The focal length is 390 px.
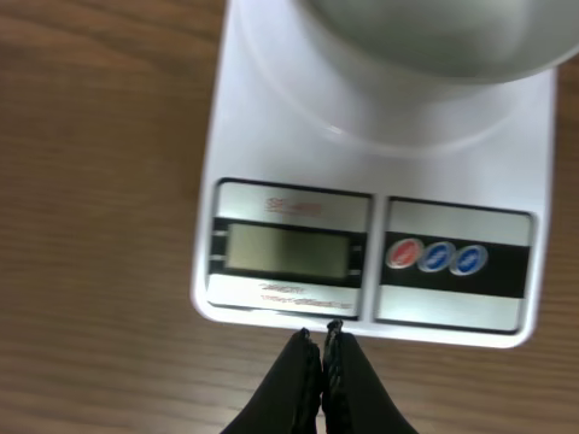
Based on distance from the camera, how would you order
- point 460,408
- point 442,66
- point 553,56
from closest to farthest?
point 553,56 → point 442,66 → point 460,408

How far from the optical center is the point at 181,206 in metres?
0.19

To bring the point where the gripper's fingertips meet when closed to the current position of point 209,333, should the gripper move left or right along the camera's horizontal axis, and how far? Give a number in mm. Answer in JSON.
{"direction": "left", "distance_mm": 44}

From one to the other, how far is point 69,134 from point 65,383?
115 mm

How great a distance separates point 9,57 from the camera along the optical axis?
0.20m

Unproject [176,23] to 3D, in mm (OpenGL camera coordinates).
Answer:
(-55, 96, -198)

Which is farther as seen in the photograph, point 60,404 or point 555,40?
point 60,404

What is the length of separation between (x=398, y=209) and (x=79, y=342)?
6.15 inches

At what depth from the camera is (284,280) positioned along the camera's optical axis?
0.17 meters

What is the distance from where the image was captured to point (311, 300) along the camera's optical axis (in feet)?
0.56

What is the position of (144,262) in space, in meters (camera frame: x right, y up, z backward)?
(-0.067, -0.021, -0.188)

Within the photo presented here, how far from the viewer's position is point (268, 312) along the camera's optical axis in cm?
17.0

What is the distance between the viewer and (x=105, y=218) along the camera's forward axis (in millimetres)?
190

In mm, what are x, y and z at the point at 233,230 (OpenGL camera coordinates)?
(-23, -6, -169)

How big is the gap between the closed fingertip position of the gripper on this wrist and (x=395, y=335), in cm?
8.5

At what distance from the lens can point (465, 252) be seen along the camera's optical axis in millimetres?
165

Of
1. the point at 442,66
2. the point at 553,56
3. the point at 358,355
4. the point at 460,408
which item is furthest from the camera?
the point at 460,408

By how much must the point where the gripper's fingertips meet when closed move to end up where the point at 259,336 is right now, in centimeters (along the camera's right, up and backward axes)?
(-2.1, -2.2, -8.8)

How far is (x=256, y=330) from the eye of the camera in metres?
0.18

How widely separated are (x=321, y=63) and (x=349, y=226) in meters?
0.07

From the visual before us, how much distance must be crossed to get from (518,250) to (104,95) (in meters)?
0.21

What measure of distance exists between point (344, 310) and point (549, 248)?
108 millimetres

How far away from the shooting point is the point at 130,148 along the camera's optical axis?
19.3cm

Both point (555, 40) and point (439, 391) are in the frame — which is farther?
point (439, 391)

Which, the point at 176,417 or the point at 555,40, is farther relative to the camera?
the point at 176,417

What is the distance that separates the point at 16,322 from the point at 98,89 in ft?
0.37

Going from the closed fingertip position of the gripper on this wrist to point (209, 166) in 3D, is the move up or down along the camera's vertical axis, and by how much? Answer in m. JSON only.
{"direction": "up", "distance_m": 0.055}
